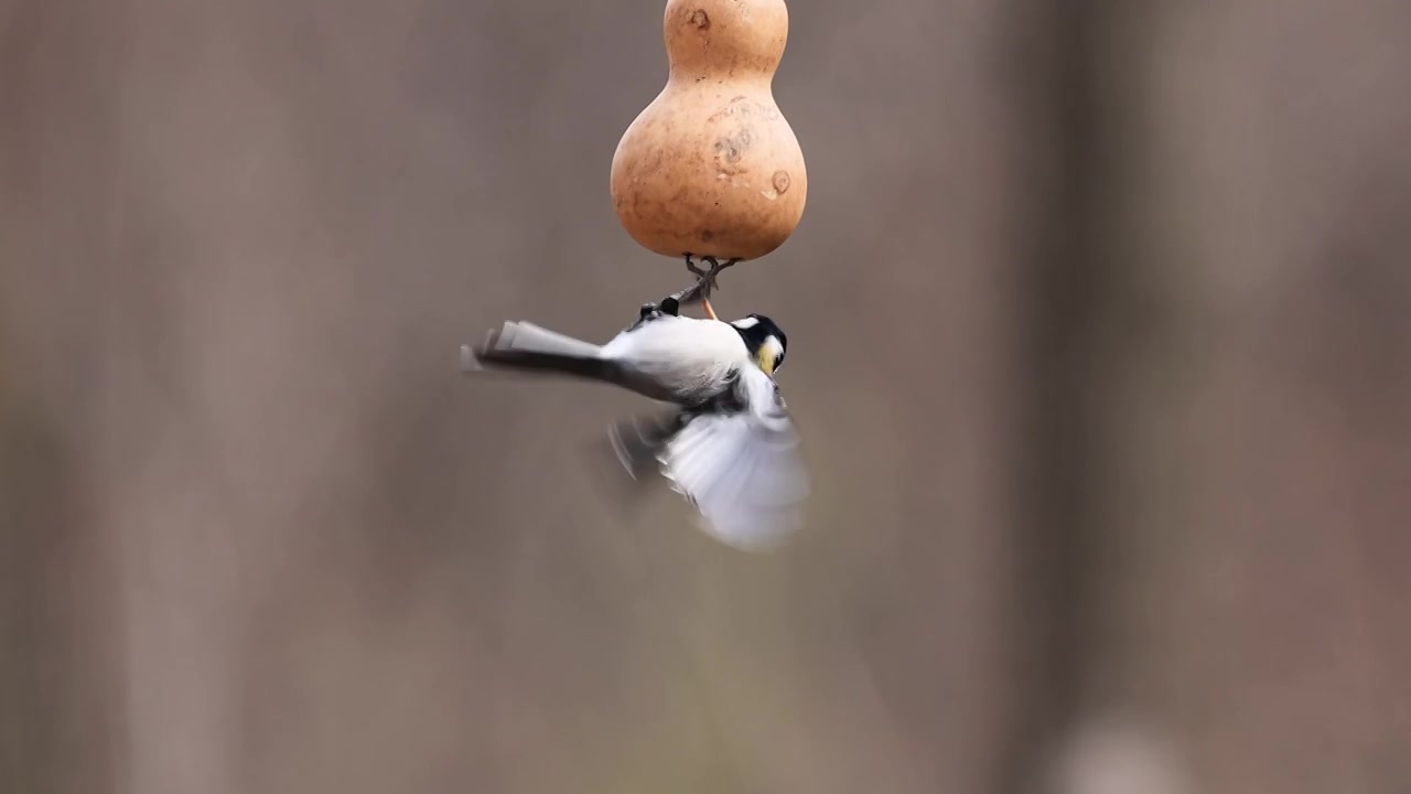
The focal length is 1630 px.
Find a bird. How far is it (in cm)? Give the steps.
Position in the image: (701, 416)
Edge pixels: (504, 322), (809, 492)
Span in the image = √((809 - 504)² + (492 - 322)²) = 349 px
Physical span ≈ 13.5 cm
Depth = focal length · physical span / span in the image = 1630 · 13.5 / 349 = 63.1 cm
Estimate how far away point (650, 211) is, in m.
0.654
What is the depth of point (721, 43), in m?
0.675
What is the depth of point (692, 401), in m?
0.656
